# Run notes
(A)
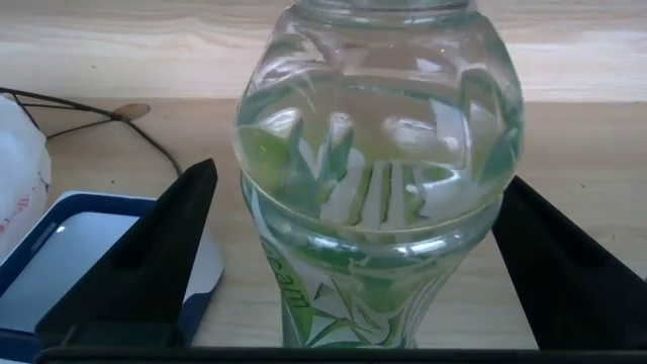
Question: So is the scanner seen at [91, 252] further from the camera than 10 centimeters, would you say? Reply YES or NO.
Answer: YES

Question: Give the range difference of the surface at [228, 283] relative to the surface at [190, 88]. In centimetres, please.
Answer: -21.3 centimeters

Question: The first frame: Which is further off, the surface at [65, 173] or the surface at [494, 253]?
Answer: the surface at [65, 173]

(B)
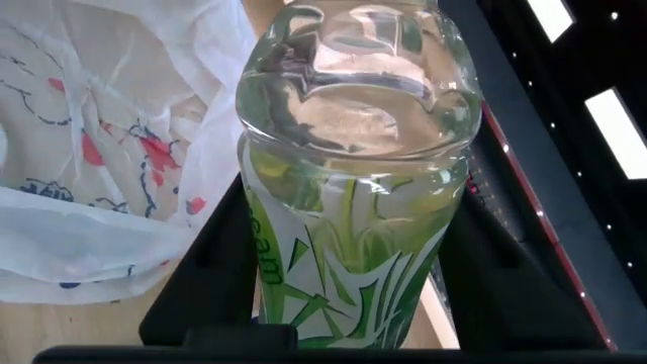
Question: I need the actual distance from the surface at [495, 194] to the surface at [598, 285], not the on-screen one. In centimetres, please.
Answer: 79.0 centimeters

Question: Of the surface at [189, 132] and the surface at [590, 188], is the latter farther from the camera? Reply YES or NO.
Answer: YES

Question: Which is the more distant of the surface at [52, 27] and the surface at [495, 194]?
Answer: the surface at [495, 194]

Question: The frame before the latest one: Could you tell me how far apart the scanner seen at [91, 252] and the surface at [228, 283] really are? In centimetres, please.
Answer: 9.2 centimeters

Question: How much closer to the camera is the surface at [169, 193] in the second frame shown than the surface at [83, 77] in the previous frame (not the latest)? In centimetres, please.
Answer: 14.5 centimeters

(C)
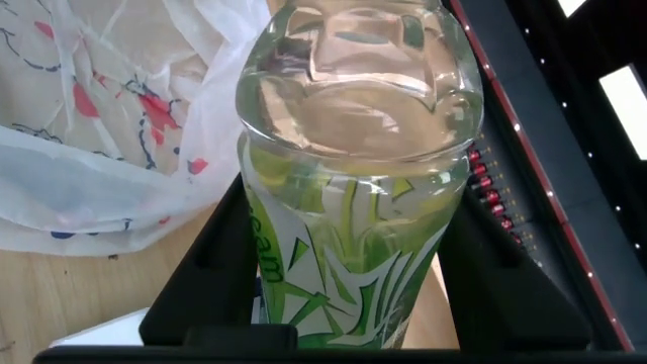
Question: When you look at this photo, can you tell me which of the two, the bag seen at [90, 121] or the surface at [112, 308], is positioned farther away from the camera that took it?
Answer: the bag seen at [90, 121]

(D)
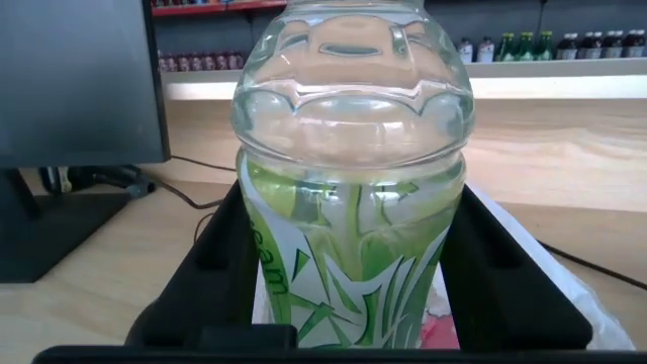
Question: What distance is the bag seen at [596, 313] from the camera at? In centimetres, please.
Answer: 21.9 centimeters

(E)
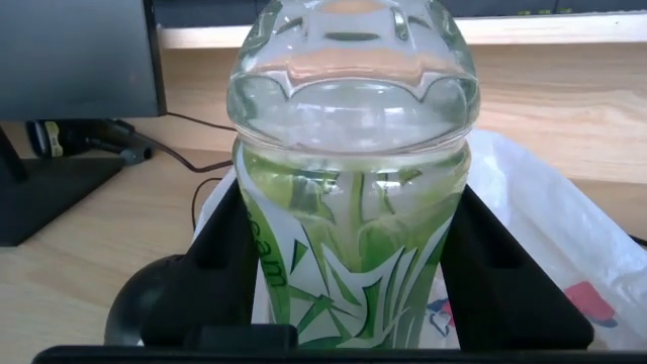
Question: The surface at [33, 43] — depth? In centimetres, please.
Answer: 30.9 centimeters

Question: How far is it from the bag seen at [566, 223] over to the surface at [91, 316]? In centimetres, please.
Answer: 34.0 centimeters

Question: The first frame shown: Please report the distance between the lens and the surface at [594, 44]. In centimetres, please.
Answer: 39.0 centimeters

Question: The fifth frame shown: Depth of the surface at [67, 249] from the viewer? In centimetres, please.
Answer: 31.5 centimeters

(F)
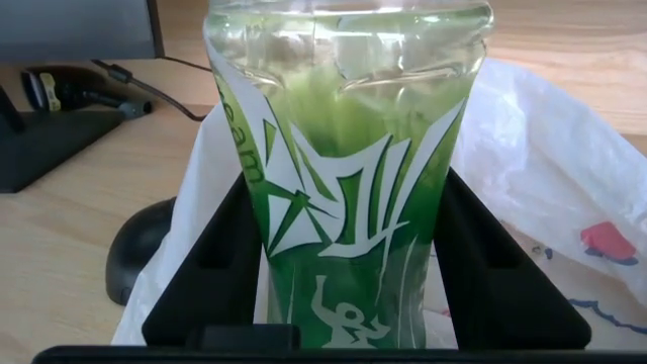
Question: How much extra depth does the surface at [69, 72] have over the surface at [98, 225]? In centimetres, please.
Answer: 19.4 centimeters

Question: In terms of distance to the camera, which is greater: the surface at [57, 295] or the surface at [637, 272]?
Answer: the surface at [57, 295]

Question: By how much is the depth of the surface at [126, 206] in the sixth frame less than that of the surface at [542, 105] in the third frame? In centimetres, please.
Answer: 175.7 centimeters

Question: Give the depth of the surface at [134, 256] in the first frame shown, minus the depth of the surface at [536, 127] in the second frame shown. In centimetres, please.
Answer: -205.6 centimeters

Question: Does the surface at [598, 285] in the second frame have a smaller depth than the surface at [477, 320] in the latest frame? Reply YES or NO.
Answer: NO

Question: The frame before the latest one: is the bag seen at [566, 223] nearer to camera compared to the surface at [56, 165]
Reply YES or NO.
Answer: YES

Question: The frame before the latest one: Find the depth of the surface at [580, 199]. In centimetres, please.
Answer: 21.1 centimeters

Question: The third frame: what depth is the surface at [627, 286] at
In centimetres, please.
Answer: 196.8 centimeters

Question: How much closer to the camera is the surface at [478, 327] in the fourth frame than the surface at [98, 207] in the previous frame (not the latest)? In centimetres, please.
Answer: 29.9 centimeters

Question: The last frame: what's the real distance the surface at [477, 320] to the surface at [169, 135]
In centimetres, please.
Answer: 40.8 centimeters

